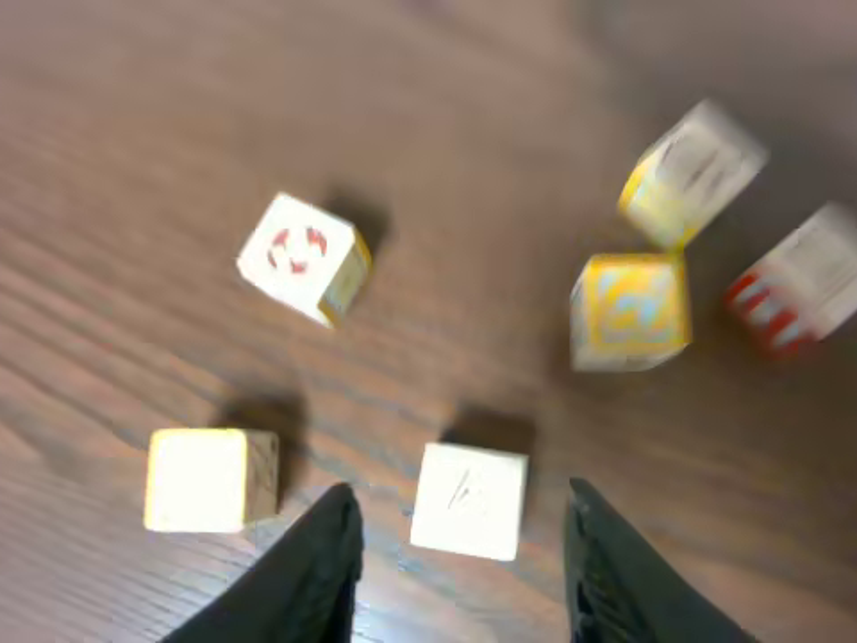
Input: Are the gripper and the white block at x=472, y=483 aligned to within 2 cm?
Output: Nope.
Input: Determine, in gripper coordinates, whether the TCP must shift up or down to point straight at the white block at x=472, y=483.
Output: Down.
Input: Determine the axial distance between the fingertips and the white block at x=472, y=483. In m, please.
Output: Around 0.061 m.
